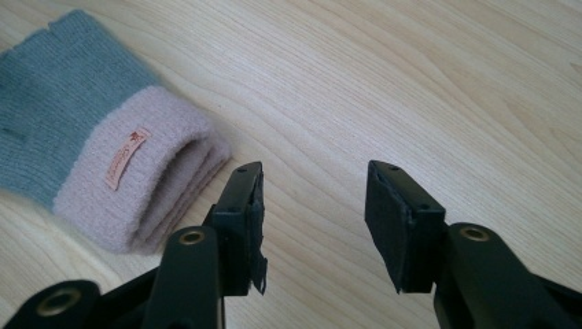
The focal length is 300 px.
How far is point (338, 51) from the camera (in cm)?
20.6
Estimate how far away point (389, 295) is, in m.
0.162
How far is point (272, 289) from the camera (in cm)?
16.2
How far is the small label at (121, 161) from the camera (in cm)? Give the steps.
Physical span: about 3.1 cm
Opposite edges: (108, 183), (143, 127)
Apparent span = sqrt((143 - 108)^2 + (183 - 127)^2) = 66 px
Distance = focal length * physical span / apparent span = 300 * 3.1 / 66 = 14.1 cm
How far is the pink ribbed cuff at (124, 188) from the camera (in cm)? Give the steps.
Physical span: about 7.7 cm
Opposite edges: (88, 235), (190, 106)
Apparent span = sqrt((190 - 88)^2 + (235 - 106)^2) = 164 px
Distance = focal length * physical span / apparent span = 300 * 7.7 / 164 = 14.1 cm
